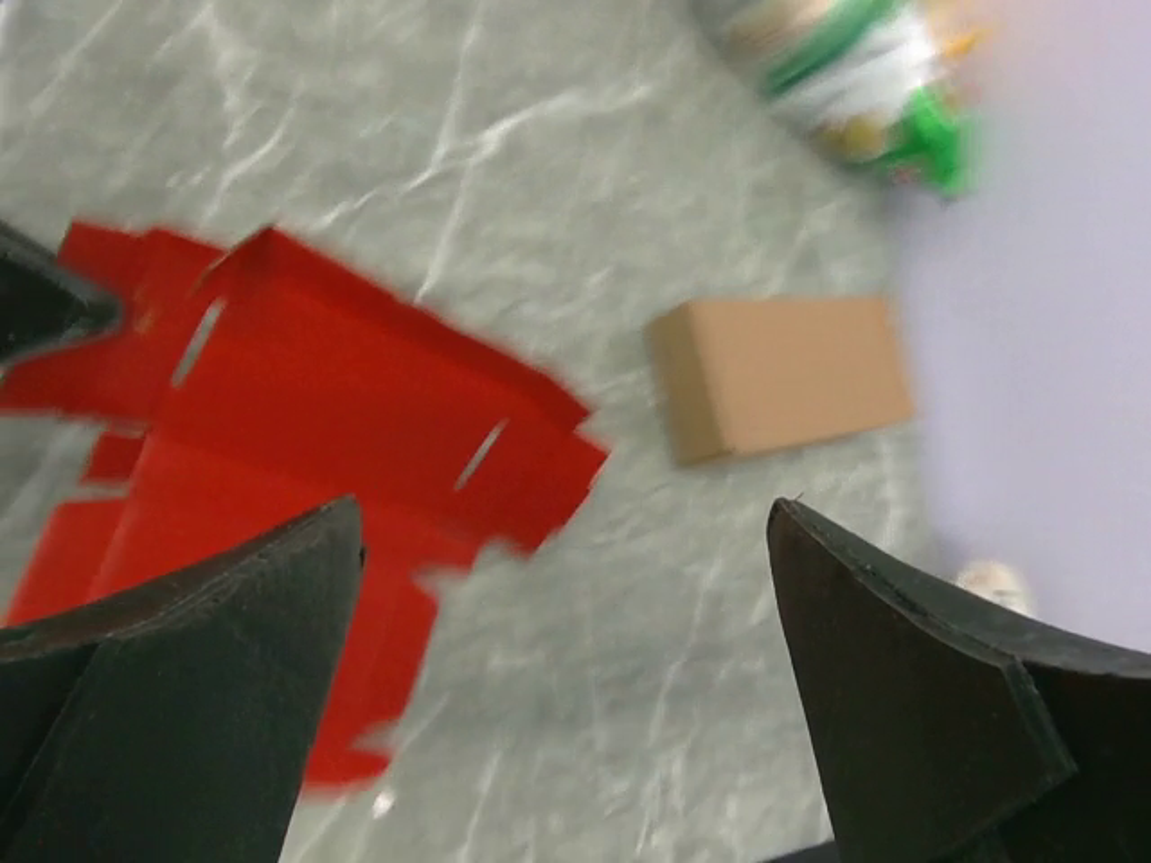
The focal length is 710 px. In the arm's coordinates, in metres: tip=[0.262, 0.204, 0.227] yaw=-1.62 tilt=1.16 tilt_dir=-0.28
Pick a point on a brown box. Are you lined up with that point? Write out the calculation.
Brown box: at (761, 376)
Spot straight below the gripper: (368, 555)
Offset right in the picture ≈ 0.216 m
Offset up in the picture ≈ 0.111 m
Picture right, in the arm's axes = (cos(yaw), sin(yaw)) = (cos(-1.62), sin(-1.62)) = (-0.049, -0.999)
Picture up, in the arm's axes = (-sin(yaw), cos(yaw)) = (0.999, -0.049)
Move = offset right * picture right + offset up * picture up = 0.216 * (-0.049, -0.999) + 0.111 * (0.999, -0.049) = (0.100, -0.221) m
Target = tip + move = (0.262, 0.204) + (0.100, -0.221) = (0.362, -0.017) m
Distance to move = sqrt(0.100^2 + (-0.221)^2) = 0.243 m
Lined up (within 0.02 m)? 0.243 >= 0.02, so no
